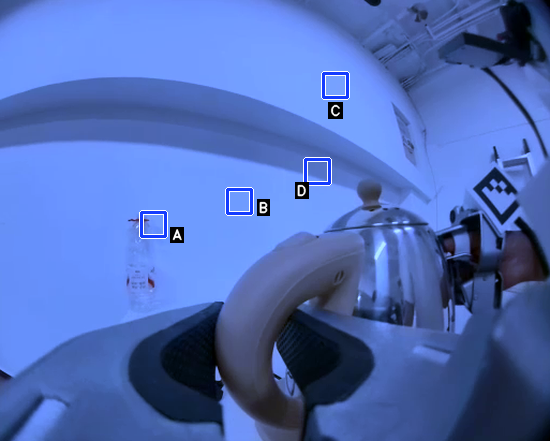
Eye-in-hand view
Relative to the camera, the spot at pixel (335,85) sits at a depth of 693mm.
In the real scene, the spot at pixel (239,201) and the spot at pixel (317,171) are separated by 434mm, point to point.
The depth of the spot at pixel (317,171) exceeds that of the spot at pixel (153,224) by 346mm.
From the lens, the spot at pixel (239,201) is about 594mm away.
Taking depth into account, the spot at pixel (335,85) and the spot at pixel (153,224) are 1044mm apart.
